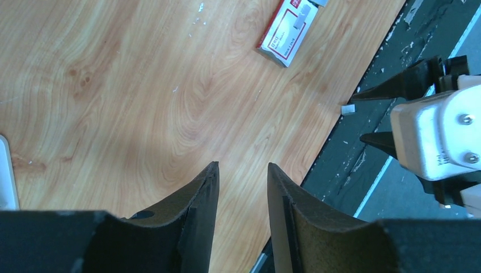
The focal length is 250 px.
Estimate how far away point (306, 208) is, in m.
0.081
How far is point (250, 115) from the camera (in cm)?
27.5
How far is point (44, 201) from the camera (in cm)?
22.5
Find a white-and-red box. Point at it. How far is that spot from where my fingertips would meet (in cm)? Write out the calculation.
Where the fingertips would meet: at (242, 167), depth ≈ 14.9 cm
White-and-red box: at (294, 13), depth ≈ 24.7 cm
Forward = object depth − fingertip depth = 24.7 − 14.9 = 9.8 cm
Right of the fingertips ≈ 5.2 cm
Down from the fingertips ≈ -14.4 cm
Total distance = √(forward² + right² + down²) = √(9.8² + 5.2² + (-14.4)²) = 18.2 cm
